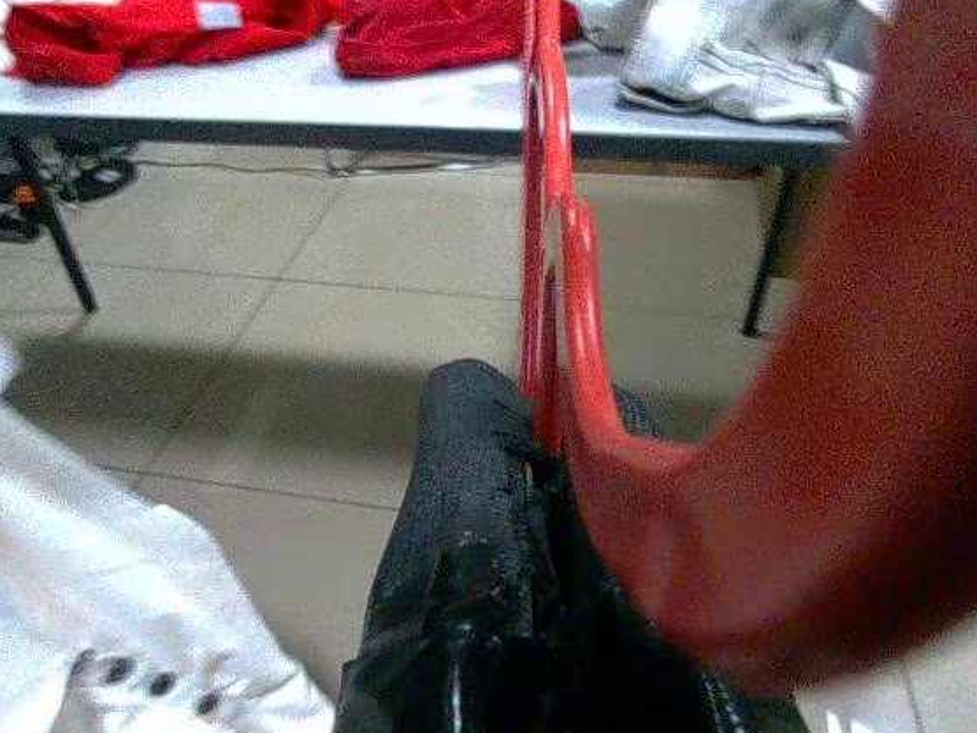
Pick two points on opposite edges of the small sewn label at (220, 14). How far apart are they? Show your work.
True span ≈ 3.1 cm
Endpoints: (197, 14), (241, 14)
Apparent span = 241 − 197 = 44 px
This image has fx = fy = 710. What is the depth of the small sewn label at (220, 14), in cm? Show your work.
Distance from the camera = focal length × true span / apparent span = 710 × 3.1 / 44 = 50.0 cm
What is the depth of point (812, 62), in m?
0.435
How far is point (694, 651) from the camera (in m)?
0.062
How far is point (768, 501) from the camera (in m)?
0.056
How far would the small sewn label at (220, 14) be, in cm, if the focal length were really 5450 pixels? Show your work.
Distance from the camera = focal length × true span / apparent span = 5450 × 3.1 / 44 = 384.0 cm
